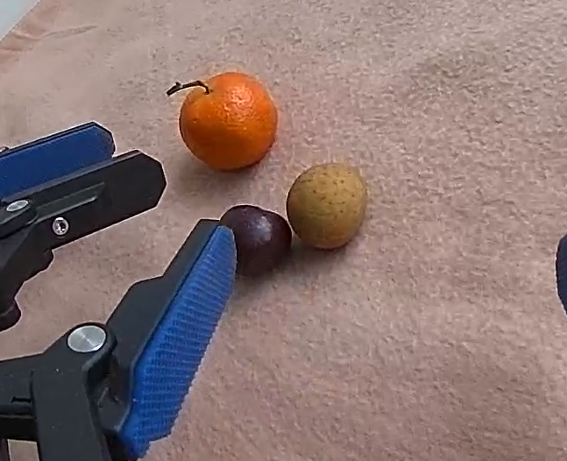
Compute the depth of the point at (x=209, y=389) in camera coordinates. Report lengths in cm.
Approximately 16.7 cm.
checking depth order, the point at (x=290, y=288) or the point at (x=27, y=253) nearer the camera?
The point at (x=27, y=253) is nearer.
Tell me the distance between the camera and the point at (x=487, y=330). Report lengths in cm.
The camera is 13.9 cm from the point at (x=487, y=330).
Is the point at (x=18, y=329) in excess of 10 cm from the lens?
Yes.
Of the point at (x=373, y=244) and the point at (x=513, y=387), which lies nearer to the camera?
The point at (x=513, y=387) is the nearer one.
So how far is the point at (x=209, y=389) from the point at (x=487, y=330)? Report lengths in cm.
It comes to 8.6 cm.
